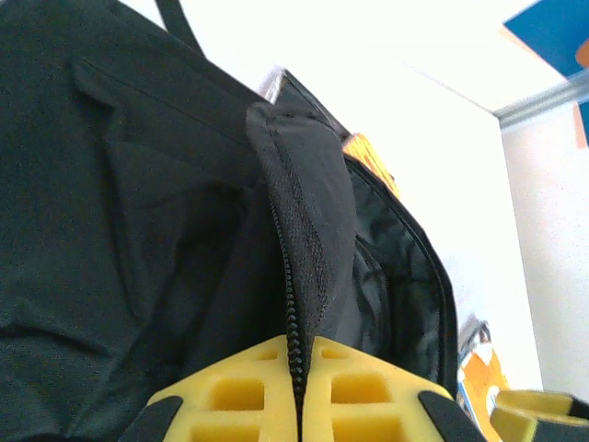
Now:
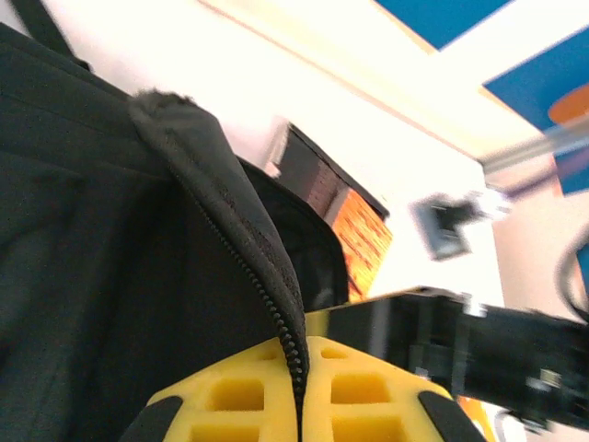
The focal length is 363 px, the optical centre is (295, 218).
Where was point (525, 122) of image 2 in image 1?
[550, 68]
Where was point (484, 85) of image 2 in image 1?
[505, 24]
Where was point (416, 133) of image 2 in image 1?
[428, 83]
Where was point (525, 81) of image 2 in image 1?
[552, 17]
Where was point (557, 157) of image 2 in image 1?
[581, 104]
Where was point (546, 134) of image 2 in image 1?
[570, 81]
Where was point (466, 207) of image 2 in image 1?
moved
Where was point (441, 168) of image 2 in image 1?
[455, 123]
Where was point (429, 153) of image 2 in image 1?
[442, 106]
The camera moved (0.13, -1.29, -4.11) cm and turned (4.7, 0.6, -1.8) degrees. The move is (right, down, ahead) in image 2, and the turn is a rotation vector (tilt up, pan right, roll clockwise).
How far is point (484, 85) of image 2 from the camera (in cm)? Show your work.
In image 1: (505, 24)
Lens distortion: small
Without the rotation = (505, 24) rotated by (-4.7, -0.6, 1.8) degrees = (497, 68)
Parallax in y = 68 - 85 = -17 px
Pixels from centre = 68 - 218 = -150 px
Depth = (focal length * move down - pixels from centre * move ahead) / parallax = (363 * (-1.29) - (-150) * (-4.11)) / (-17) = (-468.27 - 616.5) / (-17) = -1084.77 / (-17) = 63.8 cm
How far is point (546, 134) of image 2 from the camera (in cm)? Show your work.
In image 1: (570, 81)
Lens distortion: small
Without the rotation = (570, 81) rotated by (-4.7, -0.6, 1.8) degrees = (561, 123)
Parallax in x = 561 - 546 = 15 px
Pixels from centre = 561 - 295 = 266 px
Depth = (focal length * move right - pixels from centre * move ahead) / parallax = (363 * 0.13 - 266 * (-4.11)) / 15 = (47.19 - (-1093.26)) / 15 = 1140.45 / 15 = 76.0 cm
